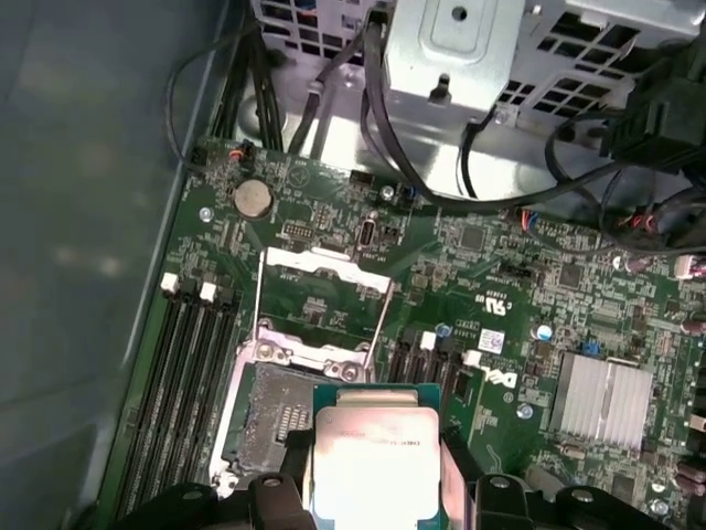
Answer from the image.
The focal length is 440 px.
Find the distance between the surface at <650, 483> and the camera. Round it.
23cm
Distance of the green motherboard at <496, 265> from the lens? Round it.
24cm
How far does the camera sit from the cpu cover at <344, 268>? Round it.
24cm
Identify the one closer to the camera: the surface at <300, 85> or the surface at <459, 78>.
the surface at <459, 78>
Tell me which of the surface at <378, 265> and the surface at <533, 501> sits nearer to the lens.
the surface at <533, 501>
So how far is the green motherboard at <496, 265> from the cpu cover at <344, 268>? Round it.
8cm
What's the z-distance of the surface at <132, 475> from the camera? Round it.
23cm
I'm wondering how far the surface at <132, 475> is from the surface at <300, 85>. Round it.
24cm
